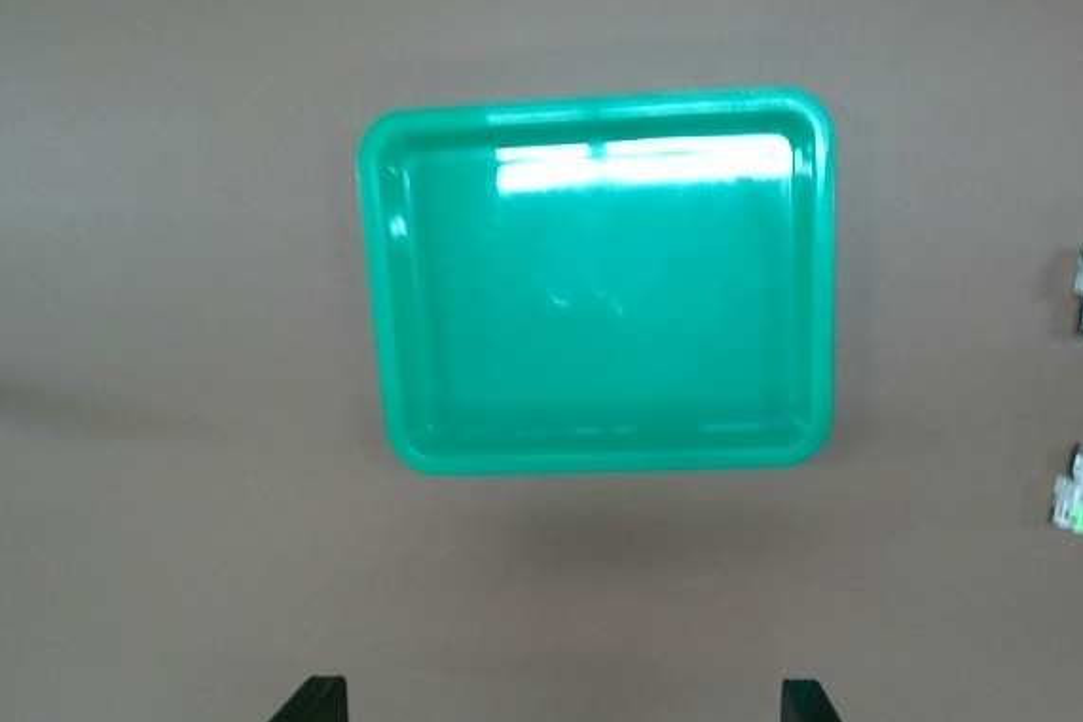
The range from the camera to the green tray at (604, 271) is 55.2 centimeters.
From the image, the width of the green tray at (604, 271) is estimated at 33.1 centimeters.
